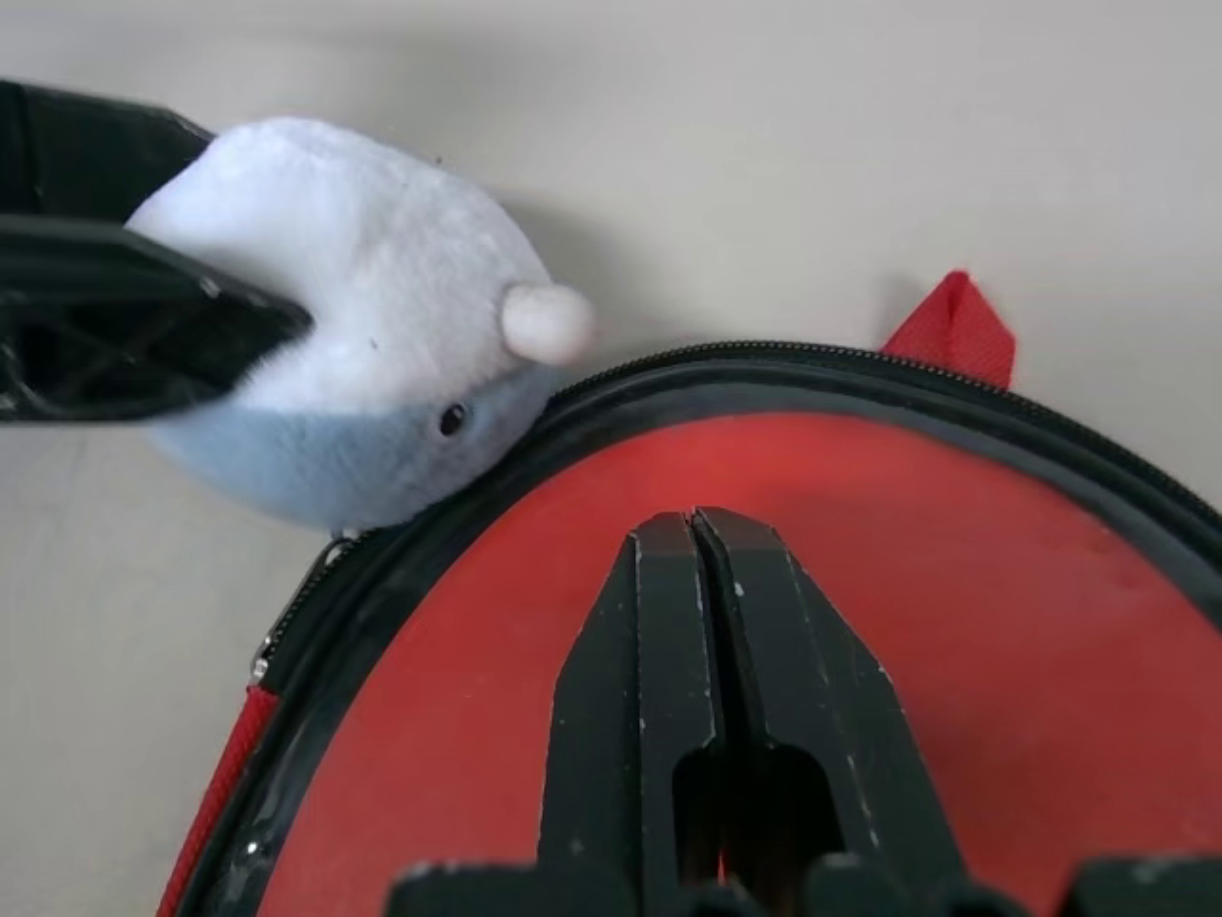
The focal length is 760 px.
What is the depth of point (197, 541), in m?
0.172
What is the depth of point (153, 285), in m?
0.109
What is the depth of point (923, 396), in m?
0.139
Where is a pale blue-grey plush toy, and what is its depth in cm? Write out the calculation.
Pixel: (422, 371)
Endpoints: (180, 175), (479, 475)
Span in pixels = sqrt((479 - 180)^2 + (475 - 175)^2) = 424 px
Real span ≈ 7.4 cm
Depth = focal length * real span / span in pixels = 760 * 7.4 / 424 = 13.3 cm
